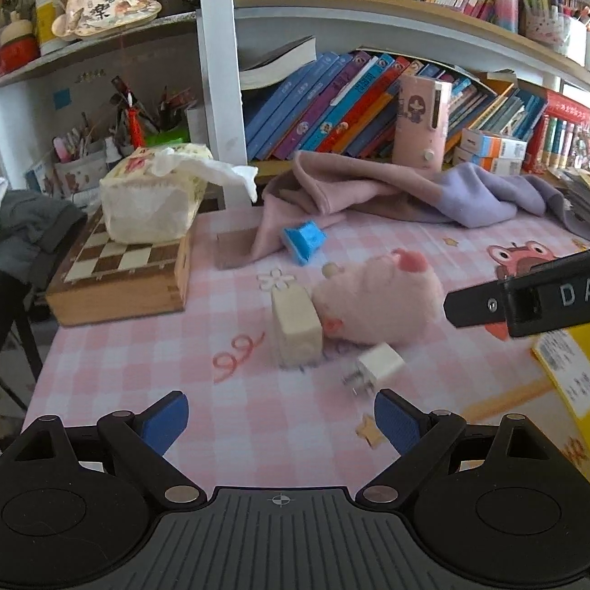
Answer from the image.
For the box located at (484, 144) versus the pink plush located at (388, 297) in the camera frame, the vertical direction is up.
To reach the box located at (484, 144), the pink plush would have to move horizontally in the image, toward the right.
the box located at (484, 144) is the destination; in depth from the camera, the pink plush goes farther
